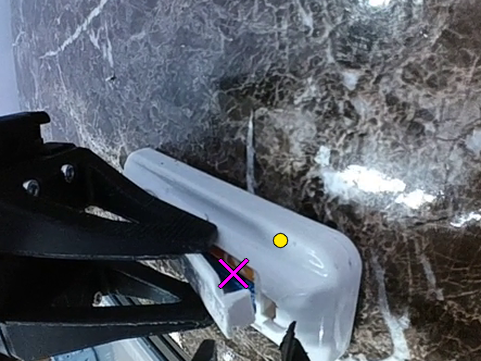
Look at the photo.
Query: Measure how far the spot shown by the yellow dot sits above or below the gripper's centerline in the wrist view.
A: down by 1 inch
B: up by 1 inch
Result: B
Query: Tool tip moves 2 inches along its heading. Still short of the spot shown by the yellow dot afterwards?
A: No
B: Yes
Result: A
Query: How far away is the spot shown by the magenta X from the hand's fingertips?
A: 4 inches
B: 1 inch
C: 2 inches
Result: B
